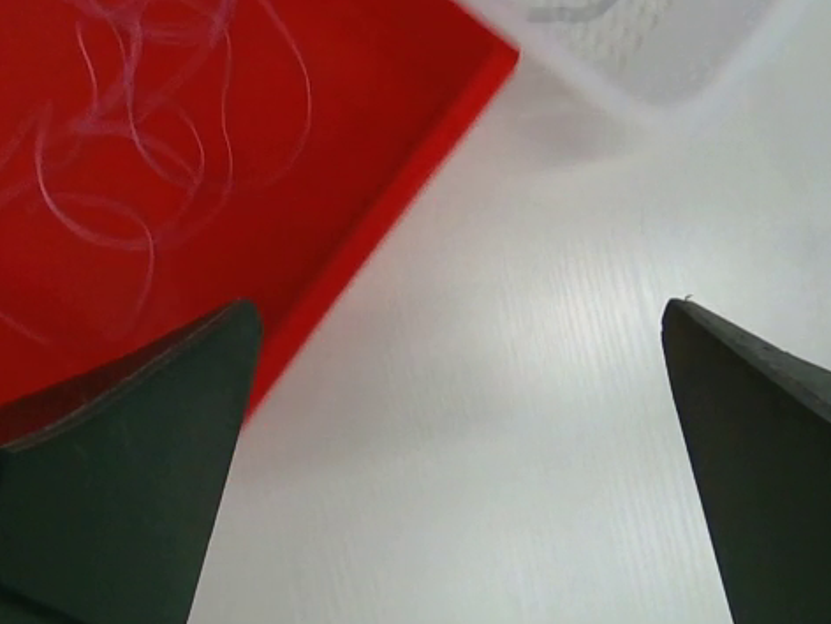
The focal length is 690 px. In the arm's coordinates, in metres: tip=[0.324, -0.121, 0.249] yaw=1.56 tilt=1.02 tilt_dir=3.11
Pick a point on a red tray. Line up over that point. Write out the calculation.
Red tray: pixel (182, 89)
Going straight down, the gripper lands at: (425, 330)
Error right in the picture ≈ -0.139 m
Error up in the picture ≈ 0.137 m
Picture right, in the arm's axes = (cos(yaw), sin(yaw)) = (cos(1.56), sin(1.56)) = (0.011, 1.000)
Picture up, in the arm's axes = (-sin(yaw), cos(yaw)) = (-1.000, 0.011)
Move = error right × picture right + error up × picture up = -0.139 × (0.011, 1.000) + 0.137 × (-1.000, 0.011) = (-0.139, -0.137) m
New position = tip + move = (0.324, -0.121) + (-0.139, -0.137) = (0.185, -0.258) m
Distance to move = √((-0.139)² + (-0.137)²) = 0.195 m
Lined up before moving (within 0.02 m)? 0.195 ≥ 0.02, so no
